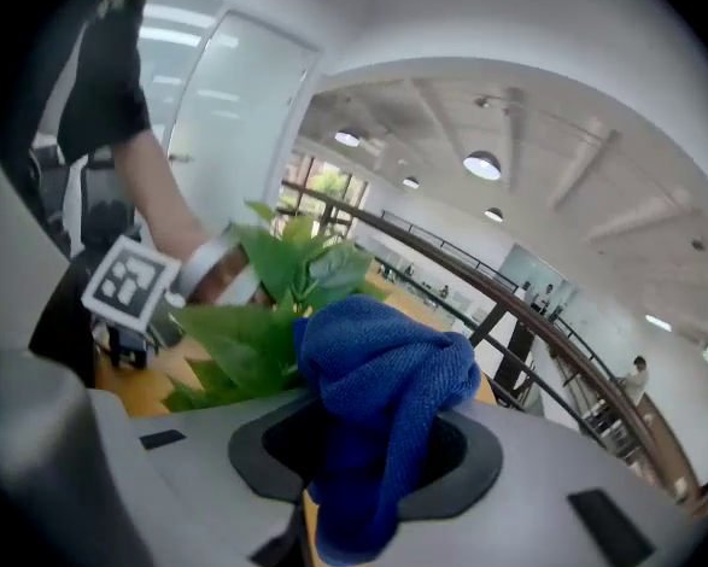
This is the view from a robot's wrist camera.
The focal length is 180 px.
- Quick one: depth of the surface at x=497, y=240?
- about 4.94 metres
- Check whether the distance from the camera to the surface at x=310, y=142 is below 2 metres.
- no
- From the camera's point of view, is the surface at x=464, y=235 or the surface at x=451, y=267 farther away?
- the surface at x=464, y=235
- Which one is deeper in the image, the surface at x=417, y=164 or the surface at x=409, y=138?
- the surface at x=417, y=164
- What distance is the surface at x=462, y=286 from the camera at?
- about 5.90 metres
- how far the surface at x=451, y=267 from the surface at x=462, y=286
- about 6.10 metres
